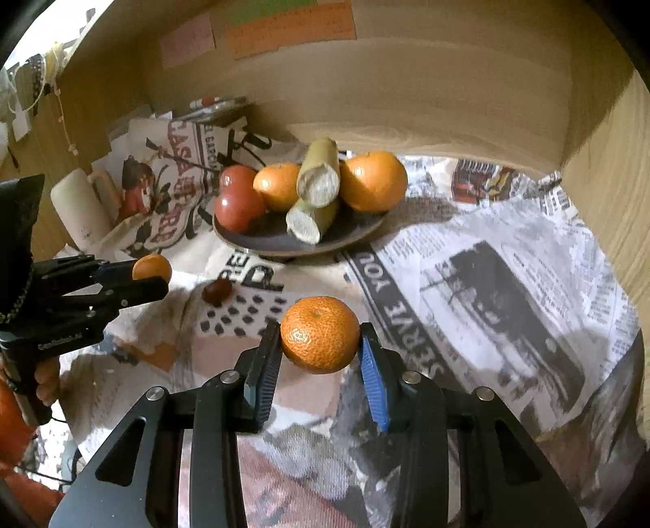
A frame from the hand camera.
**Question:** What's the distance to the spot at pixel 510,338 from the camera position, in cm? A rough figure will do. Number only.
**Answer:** 14

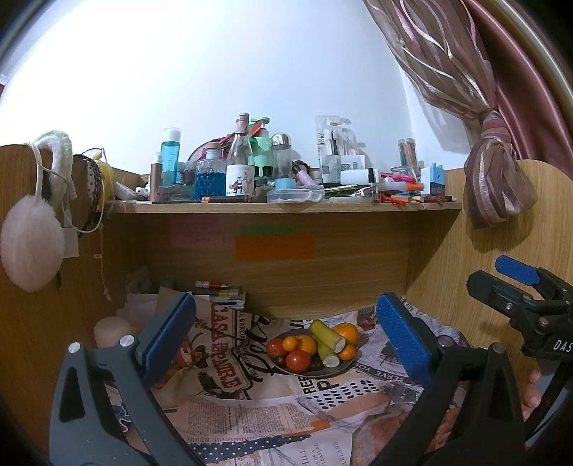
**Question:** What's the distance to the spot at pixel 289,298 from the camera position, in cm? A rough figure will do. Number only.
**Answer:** 58

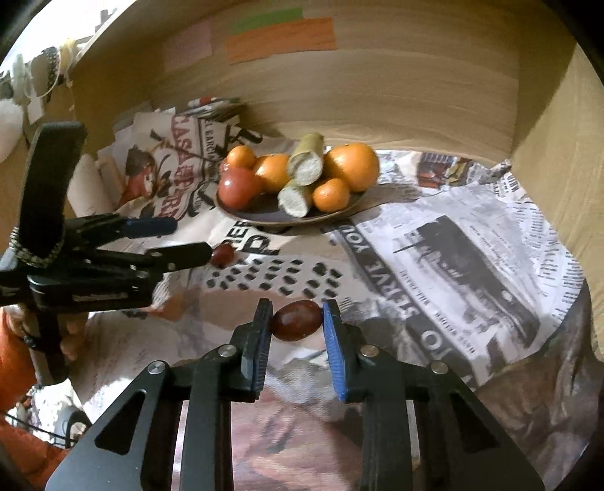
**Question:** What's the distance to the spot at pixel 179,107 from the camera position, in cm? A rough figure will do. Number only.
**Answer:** 41

